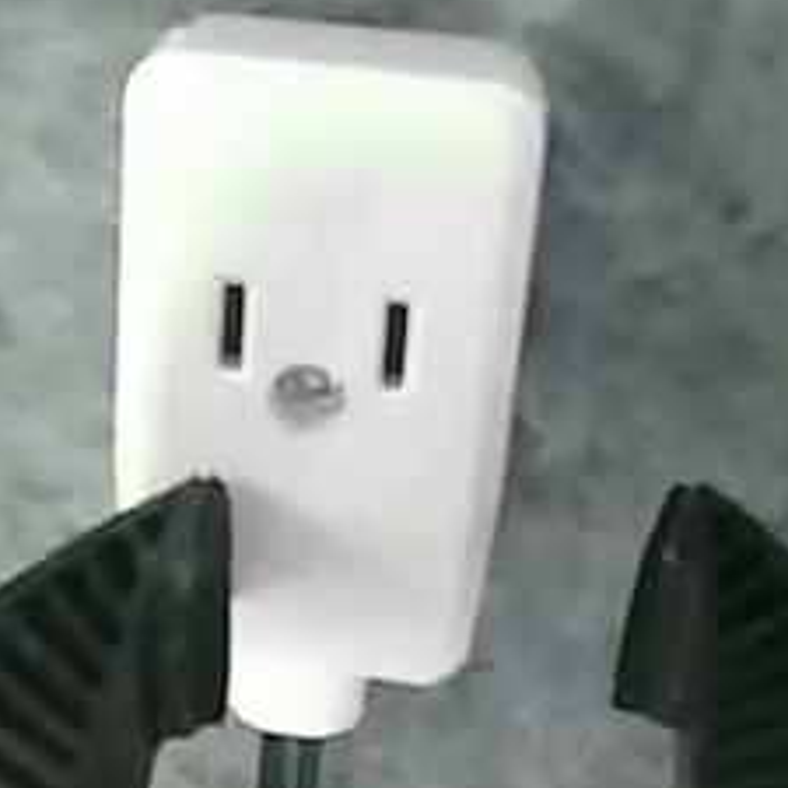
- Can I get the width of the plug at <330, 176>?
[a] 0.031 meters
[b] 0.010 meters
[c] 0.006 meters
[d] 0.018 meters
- [a] 0.031 meters
